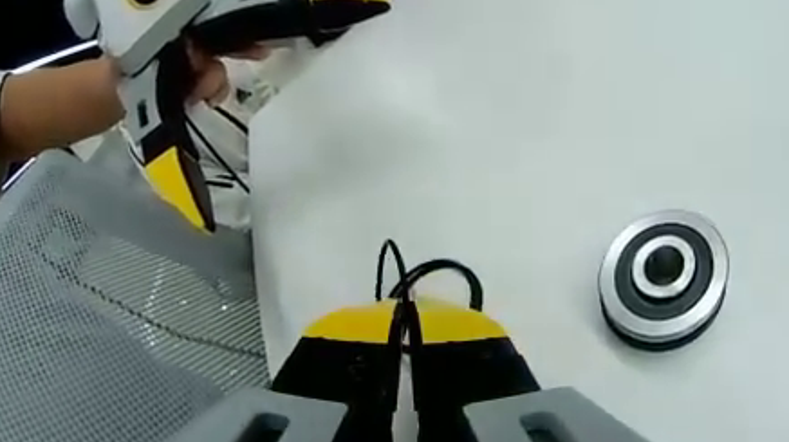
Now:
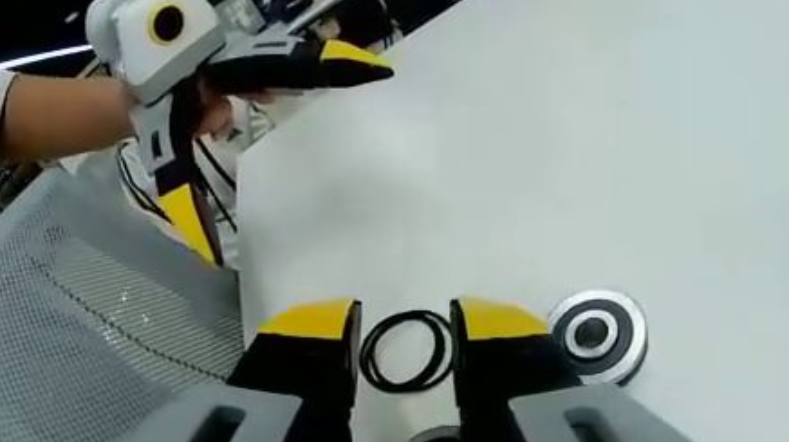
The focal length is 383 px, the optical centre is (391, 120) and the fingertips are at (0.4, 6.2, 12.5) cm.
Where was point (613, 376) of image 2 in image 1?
[694, 320]
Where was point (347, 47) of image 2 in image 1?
out of view
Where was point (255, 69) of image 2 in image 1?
[243, 23]
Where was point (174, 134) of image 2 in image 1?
[161, 101]
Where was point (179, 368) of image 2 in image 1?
[189, 349]
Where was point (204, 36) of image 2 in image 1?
out of view
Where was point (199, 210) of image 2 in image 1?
[187, 173]
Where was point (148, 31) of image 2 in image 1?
out of view
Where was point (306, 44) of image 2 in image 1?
out of view
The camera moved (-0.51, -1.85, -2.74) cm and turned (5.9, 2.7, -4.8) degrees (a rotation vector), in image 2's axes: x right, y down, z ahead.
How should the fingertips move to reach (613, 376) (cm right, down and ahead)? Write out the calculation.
Same point in image 1: (694, 320)
Lens distortion: too large to triangulate
Depth: about 9.5 cm
Right of the camera: about 7.8 cm
Down from the camera: about 9.0 cm
From the fingertips = (right, down, depth) - fingertips = (7.8, 9.0, 9.5) - (0.4, 6.2, 12.5) = (7.4, 2.8, -3.0) cm
Between the fingers? no
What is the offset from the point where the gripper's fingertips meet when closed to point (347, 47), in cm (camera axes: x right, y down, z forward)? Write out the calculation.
Same point in image 1: out of view, so can't triangulate
Depth: about 25.4 cm
Right of the camera = (x - centre x) * depth / focal length = (347 - 391) * 25.4 / 383 = -2.9 cm
Down from the camera = (y - centre y) * depth / focal length = (47 - 120) * 25.4 / 383 = -4.8 cm
From the fingertips = (right, down, depth) - fingertips = (-2.9, -4.8, 25.4) - (0.4, 6.2, 12.5) = (-3.3, -11.0, 12.9) cm
Between the fingers? no
